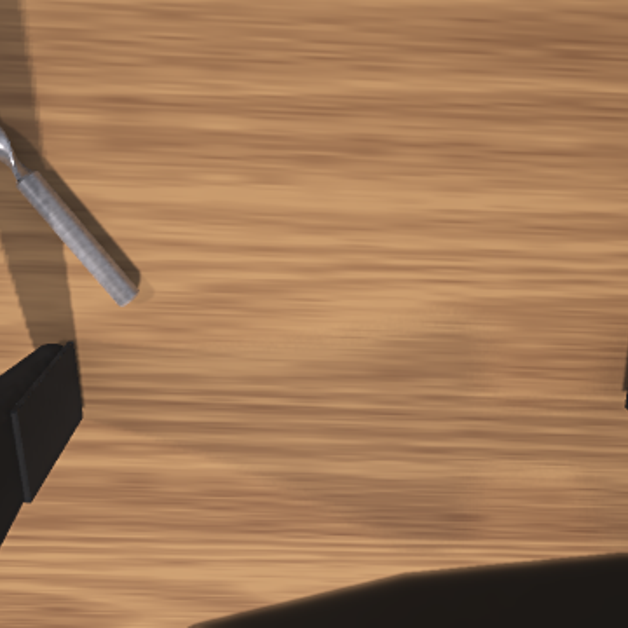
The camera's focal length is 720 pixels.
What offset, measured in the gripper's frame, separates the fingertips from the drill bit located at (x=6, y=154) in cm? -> left by 5.8 cm; up by 4.0 cm; back by 0.1 cm
